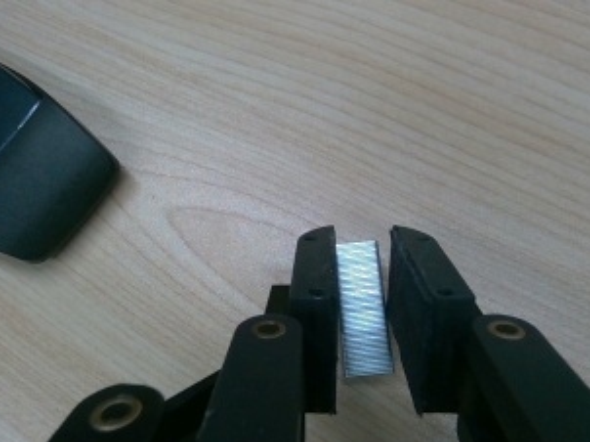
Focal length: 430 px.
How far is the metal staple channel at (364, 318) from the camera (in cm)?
10.2
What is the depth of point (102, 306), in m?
0.12
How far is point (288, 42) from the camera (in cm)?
15.0
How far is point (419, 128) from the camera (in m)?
0.14
